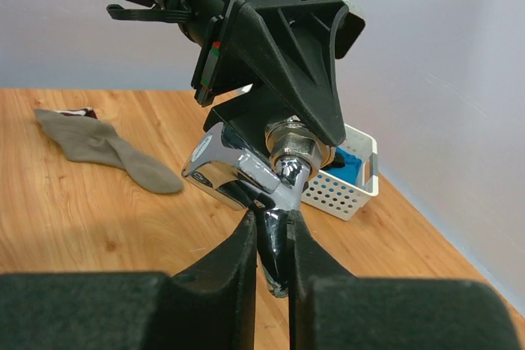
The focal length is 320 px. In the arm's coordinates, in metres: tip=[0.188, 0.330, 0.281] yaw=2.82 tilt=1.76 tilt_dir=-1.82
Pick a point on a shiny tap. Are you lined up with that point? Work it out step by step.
Shiny tap: pixel (233, 172)
Where the gripper would land if it went straight down: below the picture
Error right in the picture: about -0.026 m
Error up in the picture: about 0.001 m
Picture right, in the arm's axes = (cos(yaw), sin(yaw)) = (cos(2.82), sin(2.82)) = (-0.949, 0.316)
Picture up, in the arm's axes = (-sin(yaw), cos(yaw)) = (-0.316, -0.949)
Move = error right * picture right + error up * picture up = -0.026 * (-0.949, 0.316) + 0.001 * (-0.316, -0.949) = (0.024, -0.009) m
New position = tip + move = (0.188, 0.330) + (0.024, -0.009) = (0.212, 0.321) m
Length of the move = sqrt(0.024^2 + (-0.009)^2) = 0.026 m
Lined up (within 0.02 m)? 0.026 >= 0.02, so no
